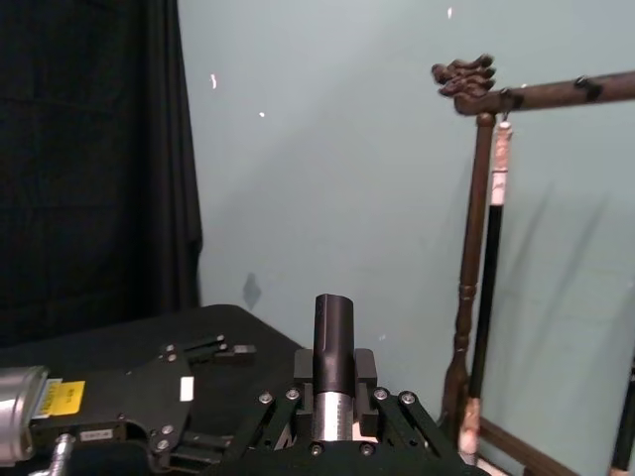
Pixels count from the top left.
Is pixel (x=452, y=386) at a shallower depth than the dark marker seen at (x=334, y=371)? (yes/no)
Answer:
no
